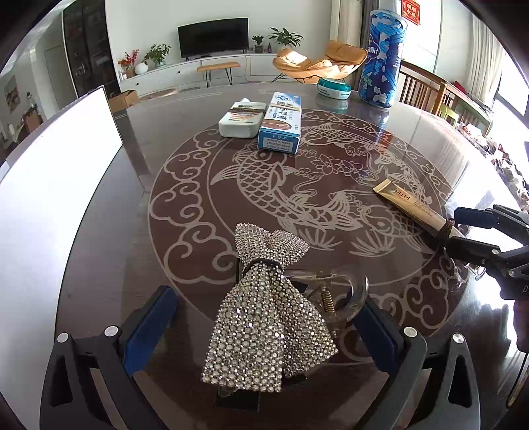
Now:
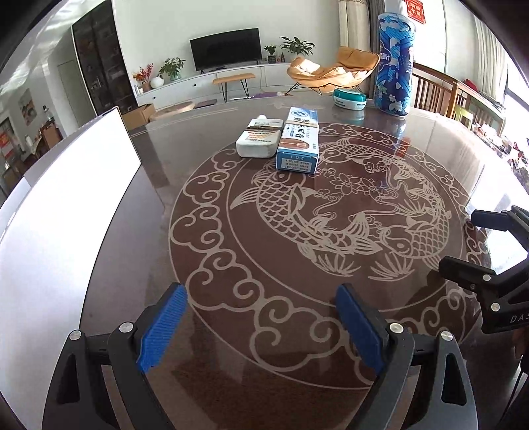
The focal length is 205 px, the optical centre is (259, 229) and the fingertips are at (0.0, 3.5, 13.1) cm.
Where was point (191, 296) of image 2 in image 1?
[170, 270]
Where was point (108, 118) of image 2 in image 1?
[93, 96]
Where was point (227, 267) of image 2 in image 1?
[206, 240]
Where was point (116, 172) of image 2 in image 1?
[97, 151]
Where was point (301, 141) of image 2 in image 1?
[284, 122]
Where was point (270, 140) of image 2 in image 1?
[252, 121]
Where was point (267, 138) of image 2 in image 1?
[250, 119]
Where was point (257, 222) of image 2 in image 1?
[237, 197]
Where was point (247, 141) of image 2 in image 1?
[230, 121]
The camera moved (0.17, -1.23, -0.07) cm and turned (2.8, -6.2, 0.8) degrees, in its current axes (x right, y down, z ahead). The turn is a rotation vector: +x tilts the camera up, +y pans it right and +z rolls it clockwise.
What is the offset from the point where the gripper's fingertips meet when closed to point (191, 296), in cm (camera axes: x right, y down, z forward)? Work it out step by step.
Same point in image 1: (170, 270)
Lens distortion: too large to triangulate
Depth ≈ 13.4 cm
Right of the camera ≈ -4.8 cm
Down from the camera ≈ 4.7 cm
Offset = (right, down, depth) - fingertips = (-4.8, 4.7, 13.4) - (0.0, 3.5, 13.1) = (-4.8, 1.2, 0.3) cm
Between the fingers? maybe
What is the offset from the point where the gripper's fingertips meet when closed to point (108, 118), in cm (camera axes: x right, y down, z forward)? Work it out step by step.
Same point in image 1: (93, 96)
Lens distortion: too large to triangulate
Depth ≈ 18.0 cm
Right of the camera ≈ -19.5 cm
Down from the camera ≈ -14.4 cm
Offset = (right, down, depth) - fingertips = (-19.5, -14.4, 18.0) - (0.0, 3.5, 13.1) = (-19.5, -17.9, 4.9) cm
Between the fingers? no
